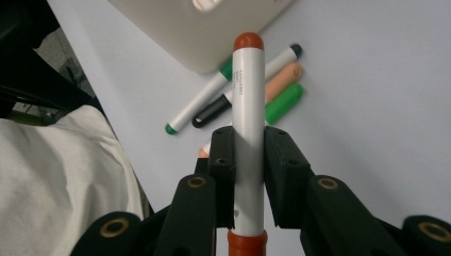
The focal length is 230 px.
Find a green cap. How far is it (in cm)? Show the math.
Pixel: (281, 105)
Opposite edges: (277, 96), (289, 109)
Size in pixels = √((289 - 277)² + (109 - 96)²) = 18 px
True size ≈ 1.7 cm
Distance = focal length · true size / size in pixels = 230 · 1.7 / 18 = 21.7 cm
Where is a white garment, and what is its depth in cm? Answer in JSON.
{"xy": [68, 180], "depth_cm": 34.8}
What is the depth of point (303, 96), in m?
0.229
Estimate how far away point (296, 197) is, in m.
0.073
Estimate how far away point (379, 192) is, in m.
0.192
